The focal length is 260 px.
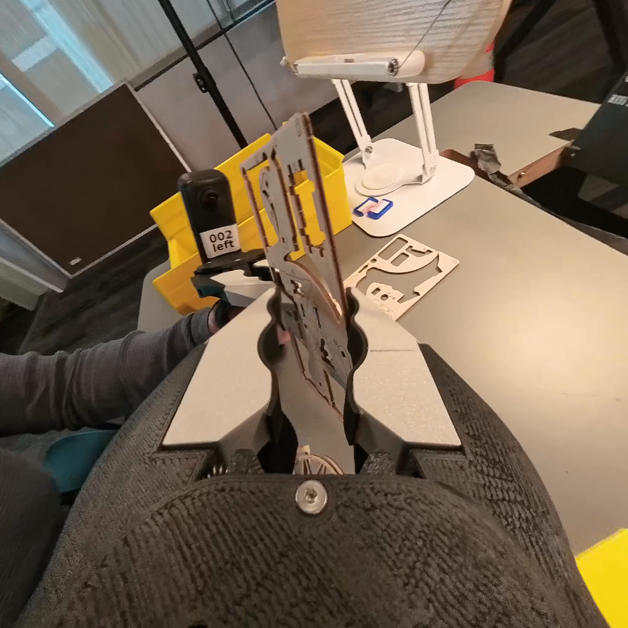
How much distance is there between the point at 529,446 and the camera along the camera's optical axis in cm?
19.5

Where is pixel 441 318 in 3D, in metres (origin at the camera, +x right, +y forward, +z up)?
(0.132, 0.272, -0.004)

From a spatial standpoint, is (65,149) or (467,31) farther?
(65,149)

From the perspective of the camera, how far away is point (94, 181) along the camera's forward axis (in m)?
2.12

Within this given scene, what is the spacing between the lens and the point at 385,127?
1808 mm

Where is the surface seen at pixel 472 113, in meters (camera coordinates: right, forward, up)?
(0.264, 0.439, 0.333)

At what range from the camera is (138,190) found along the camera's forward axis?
87.74 inches

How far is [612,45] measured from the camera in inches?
44.75

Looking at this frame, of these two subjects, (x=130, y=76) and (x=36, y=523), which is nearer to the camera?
(x=36, y=523)

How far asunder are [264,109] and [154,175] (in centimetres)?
107.4

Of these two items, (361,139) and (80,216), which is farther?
(80,216)

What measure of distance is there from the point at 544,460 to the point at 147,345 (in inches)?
15.80

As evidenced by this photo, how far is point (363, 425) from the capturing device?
0.07m

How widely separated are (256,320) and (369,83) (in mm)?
1520

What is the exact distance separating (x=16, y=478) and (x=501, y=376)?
519 millimetres

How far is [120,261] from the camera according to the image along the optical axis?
2.31 m

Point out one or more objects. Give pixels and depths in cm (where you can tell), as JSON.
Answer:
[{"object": "yellow bin", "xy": [329, 189]}, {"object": "grey table", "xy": [509, 340], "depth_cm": 23.8}, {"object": "white stand", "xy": [408, 190], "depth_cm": 39.0}, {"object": "punched-out wooden sheet", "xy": [401, 271], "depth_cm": 31.7}]

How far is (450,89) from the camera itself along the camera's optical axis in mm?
1730
